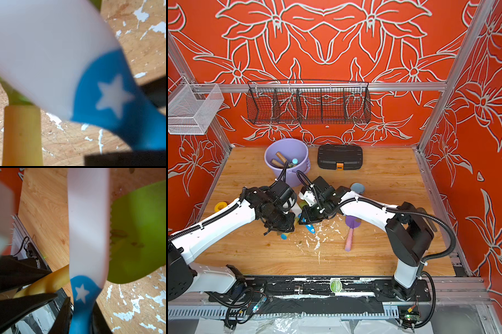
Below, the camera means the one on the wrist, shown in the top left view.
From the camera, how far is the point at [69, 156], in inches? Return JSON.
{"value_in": 8.9}
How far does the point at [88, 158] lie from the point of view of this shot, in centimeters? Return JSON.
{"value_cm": 8.9}
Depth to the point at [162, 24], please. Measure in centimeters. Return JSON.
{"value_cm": 24.4}
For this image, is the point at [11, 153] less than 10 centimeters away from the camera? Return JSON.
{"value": true}
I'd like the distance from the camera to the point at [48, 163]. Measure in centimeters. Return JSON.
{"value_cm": 21.5}
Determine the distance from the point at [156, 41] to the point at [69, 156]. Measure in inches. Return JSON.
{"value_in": 5.9}
